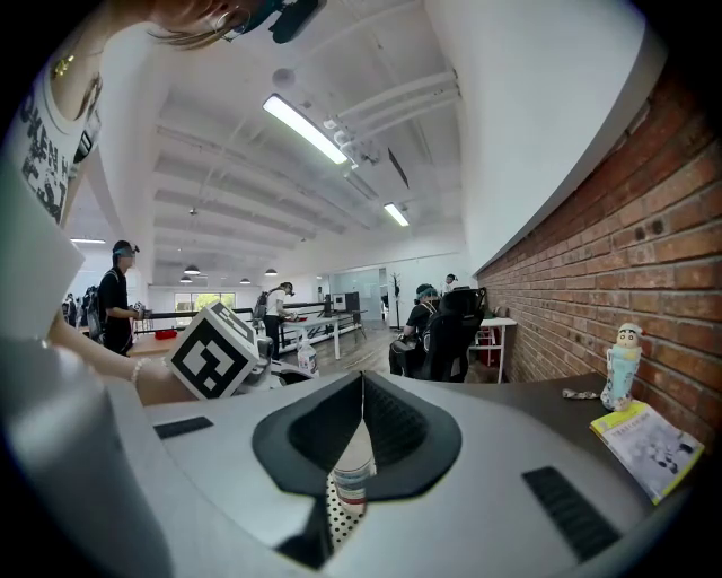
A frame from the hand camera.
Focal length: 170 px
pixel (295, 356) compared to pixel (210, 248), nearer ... pixel (295, 356)
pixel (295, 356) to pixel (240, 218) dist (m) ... 3.82
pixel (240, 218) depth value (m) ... 3.82
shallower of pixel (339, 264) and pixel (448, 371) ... pixel (448, 371)
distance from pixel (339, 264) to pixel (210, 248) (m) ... 4.46
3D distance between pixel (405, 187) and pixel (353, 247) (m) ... 3.06
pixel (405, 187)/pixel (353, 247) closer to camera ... pixel (405, 187)
